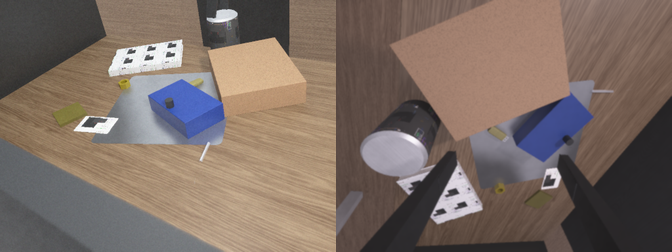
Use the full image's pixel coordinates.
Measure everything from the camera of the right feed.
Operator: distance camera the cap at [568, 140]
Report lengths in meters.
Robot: 0.306 meters
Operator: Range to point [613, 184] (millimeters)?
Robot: 572 millimeters
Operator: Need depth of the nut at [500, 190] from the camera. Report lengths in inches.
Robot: 16.6 inches
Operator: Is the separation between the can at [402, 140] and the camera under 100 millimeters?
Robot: no
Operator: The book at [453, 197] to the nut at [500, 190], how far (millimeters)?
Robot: 124 millimeters
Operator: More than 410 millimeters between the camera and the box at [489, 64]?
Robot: no
